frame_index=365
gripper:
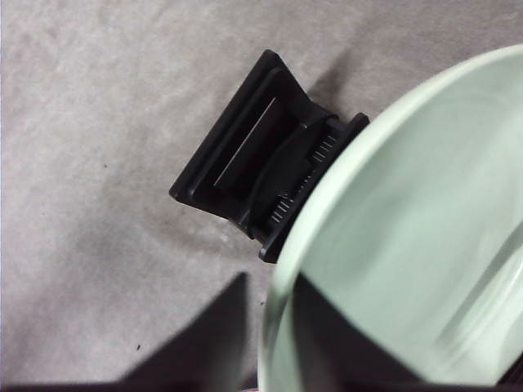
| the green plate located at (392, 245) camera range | 166 mm |
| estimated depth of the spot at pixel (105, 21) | 426 mm |
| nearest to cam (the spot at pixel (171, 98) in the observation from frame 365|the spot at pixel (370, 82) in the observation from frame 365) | the spot at pixel (370, 82) in the observation from frame 365 |
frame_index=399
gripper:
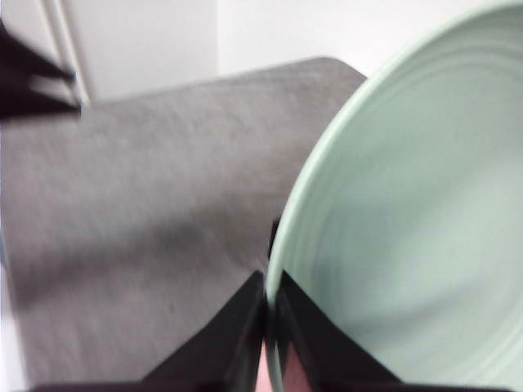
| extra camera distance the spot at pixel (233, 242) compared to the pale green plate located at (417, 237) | 338 mm |
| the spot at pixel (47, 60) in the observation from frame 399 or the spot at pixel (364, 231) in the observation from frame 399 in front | the spot at pixel (364, 231) in the observation from frame 399 |
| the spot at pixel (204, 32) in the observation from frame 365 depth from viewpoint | 366 mm |
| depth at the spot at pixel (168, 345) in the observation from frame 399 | 405 mm |
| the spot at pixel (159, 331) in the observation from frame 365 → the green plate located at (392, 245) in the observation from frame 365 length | 232 mm |
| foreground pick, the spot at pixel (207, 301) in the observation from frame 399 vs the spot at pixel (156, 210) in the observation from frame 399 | the spot at pixel (207, 301) in the observation from frame 399 |
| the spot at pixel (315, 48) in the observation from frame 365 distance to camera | 317 mm |
